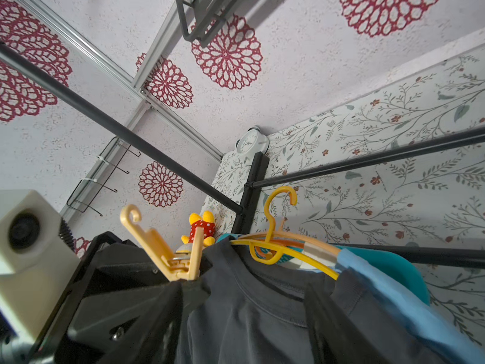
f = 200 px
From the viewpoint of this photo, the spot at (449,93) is 35 cm away.
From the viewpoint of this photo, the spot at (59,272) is 15 cm away.
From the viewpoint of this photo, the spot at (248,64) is 56 cm away.
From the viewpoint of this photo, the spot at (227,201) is 52 cm away.
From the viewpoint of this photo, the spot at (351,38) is 44 cm away.
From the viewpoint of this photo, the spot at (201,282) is 14 cm away.
